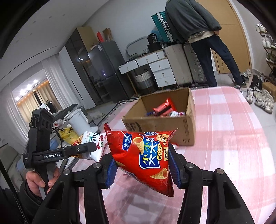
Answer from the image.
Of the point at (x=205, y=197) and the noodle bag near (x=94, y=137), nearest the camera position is the point at (x=205, y=197).
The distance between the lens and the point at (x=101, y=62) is 202 cm.
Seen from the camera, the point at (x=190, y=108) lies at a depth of 22 cm.
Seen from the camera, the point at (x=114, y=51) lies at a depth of 209 cm.
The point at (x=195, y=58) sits 132 cm from the camera.
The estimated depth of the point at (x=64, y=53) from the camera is 216 cm.
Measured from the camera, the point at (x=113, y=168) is 8 cm away.
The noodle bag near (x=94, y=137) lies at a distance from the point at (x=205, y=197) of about 27 cm.
